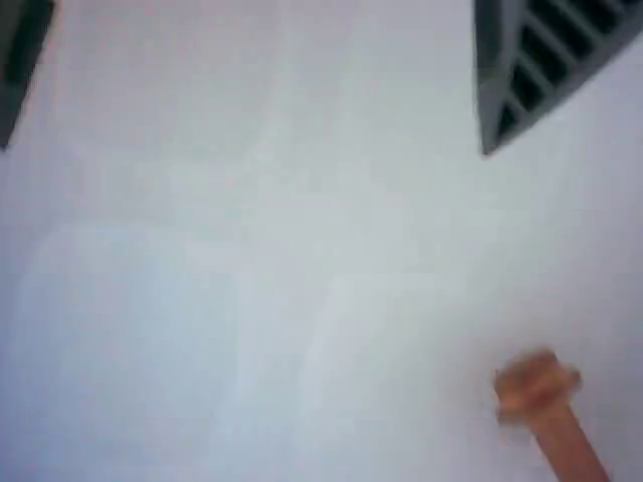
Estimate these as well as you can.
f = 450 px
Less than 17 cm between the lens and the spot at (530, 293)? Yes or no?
No.
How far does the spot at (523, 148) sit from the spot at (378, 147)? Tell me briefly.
About 7.2 cm apart.
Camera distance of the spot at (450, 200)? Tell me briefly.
Maybe 23.0 cm.
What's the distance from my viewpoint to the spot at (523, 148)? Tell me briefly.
It's 22.6 cm away.
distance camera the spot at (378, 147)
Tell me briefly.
About 23.2 cm.
